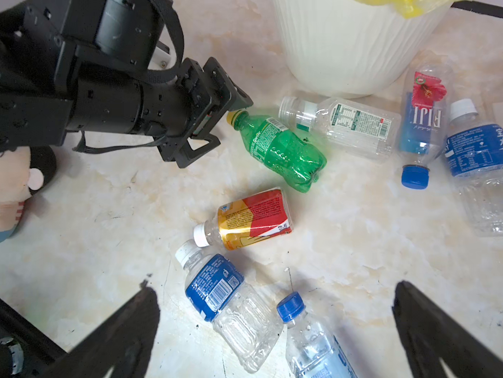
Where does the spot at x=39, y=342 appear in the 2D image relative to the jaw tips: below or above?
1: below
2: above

1

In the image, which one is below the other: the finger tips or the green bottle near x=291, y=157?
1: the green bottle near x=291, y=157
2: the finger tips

2

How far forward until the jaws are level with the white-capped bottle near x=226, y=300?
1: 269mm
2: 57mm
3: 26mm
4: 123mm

4

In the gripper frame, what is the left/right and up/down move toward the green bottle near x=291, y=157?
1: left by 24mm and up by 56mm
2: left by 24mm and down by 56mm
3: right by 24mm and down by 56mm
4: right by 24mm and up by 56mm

3

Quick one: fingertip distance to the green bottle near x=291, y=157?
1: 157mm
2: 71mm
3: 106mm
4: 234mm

4

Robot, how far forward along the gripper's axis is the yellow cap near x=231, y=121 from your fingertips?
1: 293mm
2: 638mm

1

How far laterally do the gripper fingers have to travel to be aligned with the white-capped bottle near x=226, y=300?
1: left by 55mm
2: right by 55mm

1

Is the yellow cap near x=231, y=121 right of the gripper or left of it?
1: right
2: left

2

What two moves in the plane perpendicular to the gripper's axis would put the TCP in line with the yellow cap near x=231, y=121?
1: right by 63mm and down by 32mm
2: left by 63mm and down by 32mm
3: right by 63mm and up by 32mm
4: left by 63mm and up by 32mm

2

